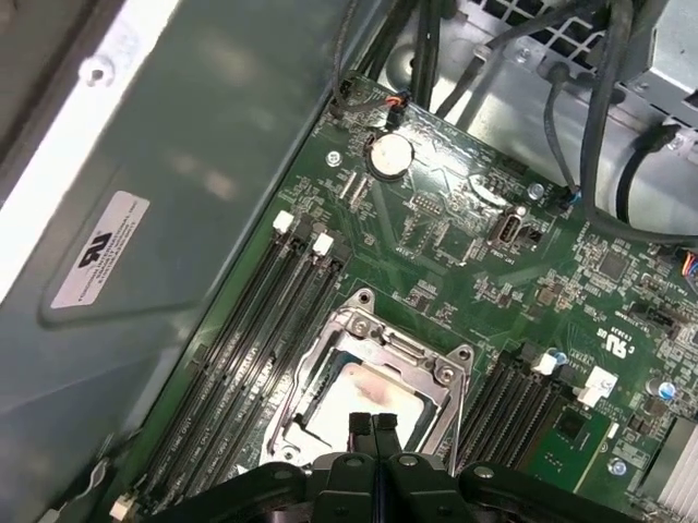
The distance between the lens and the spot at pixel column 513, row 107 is 22.8 cm.
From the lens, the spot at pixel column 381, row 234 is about 21.2 cm away.
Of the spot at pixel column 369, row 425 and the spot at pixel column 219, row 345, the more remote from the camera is the spot at pixel column 219, row 345.
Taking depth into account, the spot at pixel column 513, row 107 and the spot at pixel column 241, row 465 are 22.9 cm apart.
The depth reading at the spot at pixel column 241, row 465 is 20.8 cm.
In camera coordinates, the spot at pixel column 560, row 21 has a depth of 19.7 cm.
